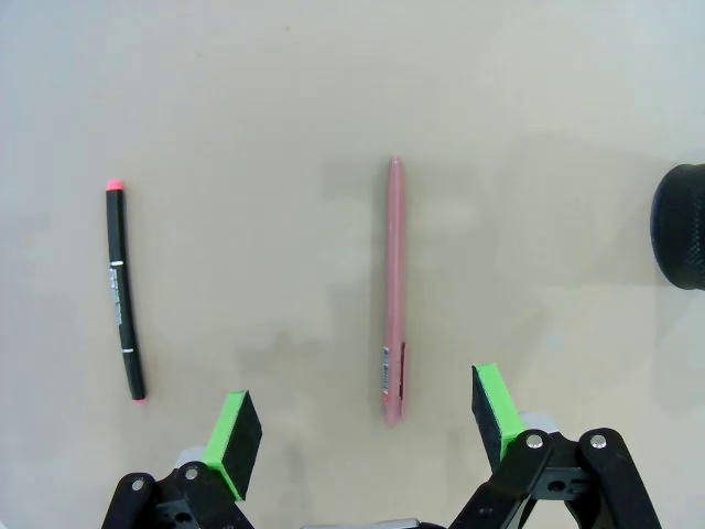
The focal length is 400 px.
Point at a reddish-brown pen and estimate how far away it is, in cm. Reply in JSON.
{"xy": [393, 292], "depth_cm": 20.5}
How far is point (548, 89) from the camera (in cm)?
19.2
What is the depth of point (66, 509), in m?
0.24
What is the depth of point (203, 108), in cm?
20.2
